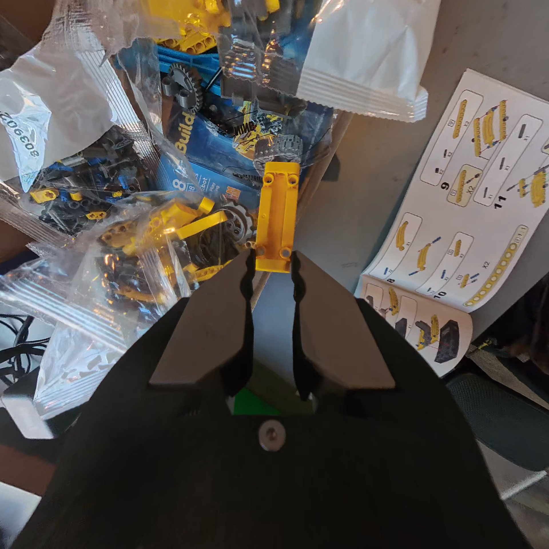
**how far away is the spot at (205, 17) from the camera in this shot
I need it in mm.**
145 millimeters

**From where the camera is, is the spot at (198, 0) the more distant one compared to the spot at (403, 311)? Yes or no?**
no

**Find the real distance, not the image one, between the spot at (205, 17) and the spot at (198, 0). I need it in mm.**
8 millimeters

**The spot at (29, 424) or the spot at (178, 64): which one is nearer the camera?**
the spot at (178, 64)

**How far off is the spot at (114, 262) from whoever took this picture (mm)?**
164 millimeters

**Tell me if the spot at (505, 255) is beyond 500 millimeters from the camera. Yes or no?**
no

